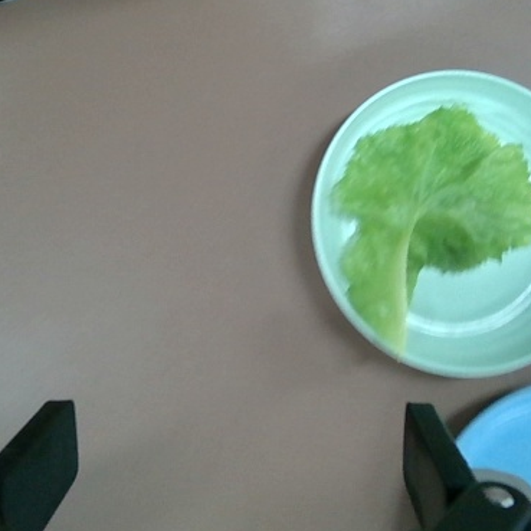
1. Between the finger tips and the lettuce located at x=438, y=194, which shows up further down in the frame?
the finger tips
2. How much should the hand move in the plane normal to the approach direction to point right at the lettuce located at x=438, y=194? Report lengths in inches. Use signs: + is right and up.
[4.6, 2.5]
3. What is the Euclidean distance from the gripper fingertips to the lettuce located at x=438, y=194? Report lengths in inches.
9.6
